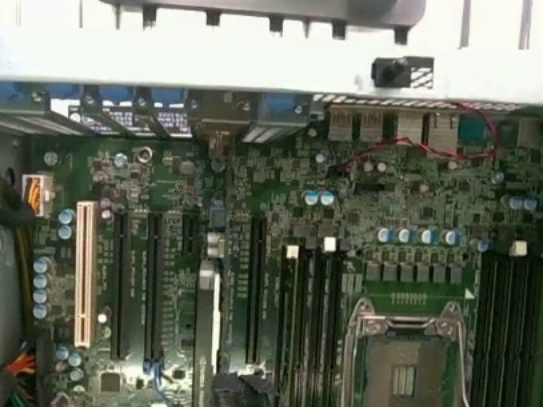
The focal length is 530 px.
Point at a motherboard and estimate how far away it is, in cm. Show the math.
Location: (310, 260)
Edges: (34, 269), (541, 287)
Size in the image = √((541 - 34)² + (287 - 269)²) = 507 px
True size ≈ 30.8 cm
Distance = focal length · true size / size in the image = 530 · 30.8 / 507 = 32.2 cm
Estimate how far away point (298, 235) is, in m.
0.316
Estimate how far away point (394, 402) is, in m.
0.327
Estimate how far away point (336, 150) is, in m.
0.314
